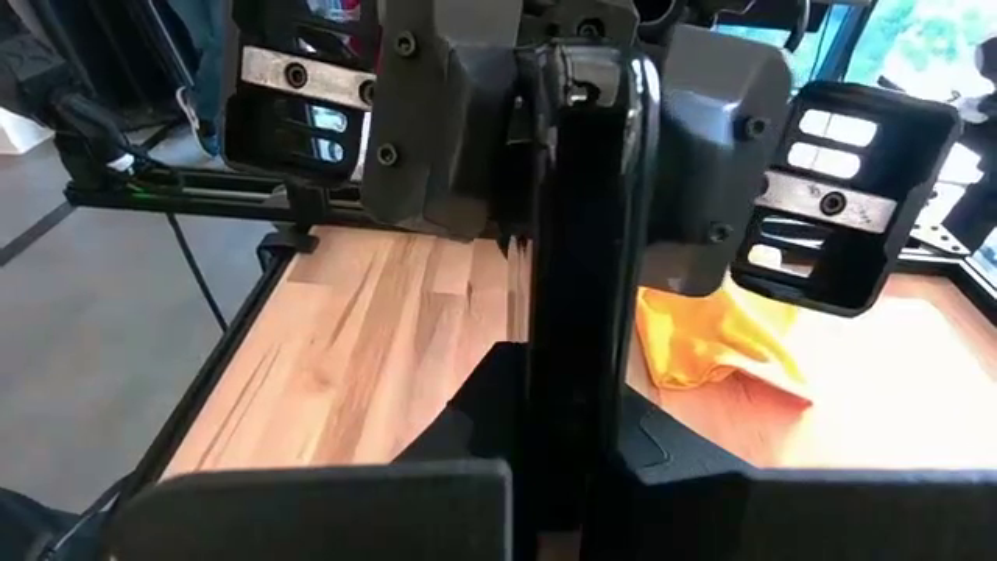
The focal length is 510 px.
Question: How far must I push the gripper forward so the fingertips line up with the cloth at pixel (711, 337)? Tell me briefly.
Answer: Estimated 30.0 centimetres.

Question: do i go right to grab the cloth at pixel (711, 337)? Reply YES or NO.
Answer: YES

